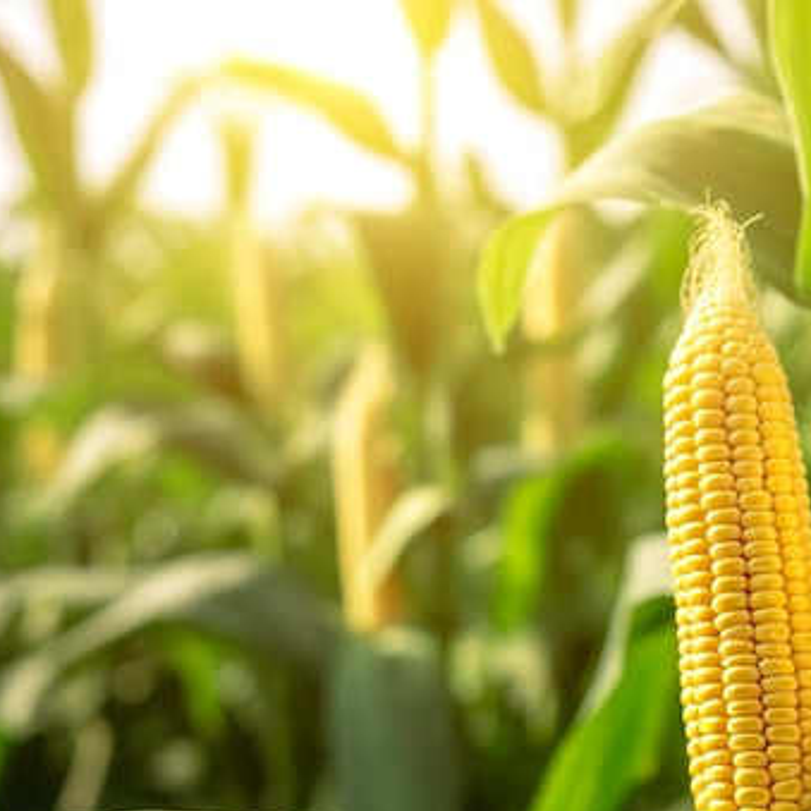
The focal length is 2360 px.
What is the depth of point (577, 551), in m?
1.294
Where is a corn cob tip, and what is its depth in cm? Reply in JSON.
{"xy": [718, 261], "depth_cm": 66.5}
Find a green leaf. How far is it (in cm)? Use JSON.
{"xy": [175, 604], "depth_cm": 111.2}
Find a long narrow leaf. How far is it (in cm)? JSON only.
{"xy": [611, 723], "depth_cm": 87.7}
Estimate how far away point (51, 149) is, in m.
1.536
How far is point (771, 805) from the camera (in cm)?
61.9
